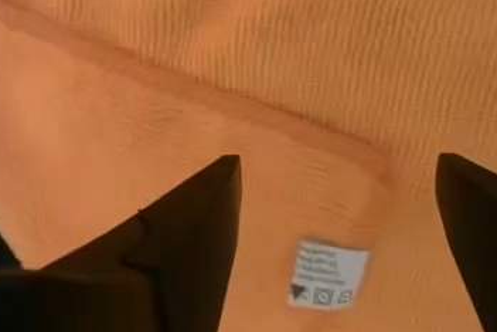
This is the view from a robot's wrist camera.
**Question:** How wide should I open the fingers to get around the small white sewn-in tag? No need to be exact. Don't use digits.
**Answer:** Two centimetres

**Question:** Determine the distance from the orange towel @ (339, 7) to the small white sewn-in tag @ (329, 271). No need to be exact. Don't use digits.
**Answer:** Eight centimetres

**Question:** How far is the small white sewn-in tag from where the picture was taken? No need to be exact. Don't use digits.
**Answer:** Fourteen centimetres

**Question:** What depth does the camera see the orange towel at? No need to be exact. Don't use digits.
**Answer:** Twelve centimetres

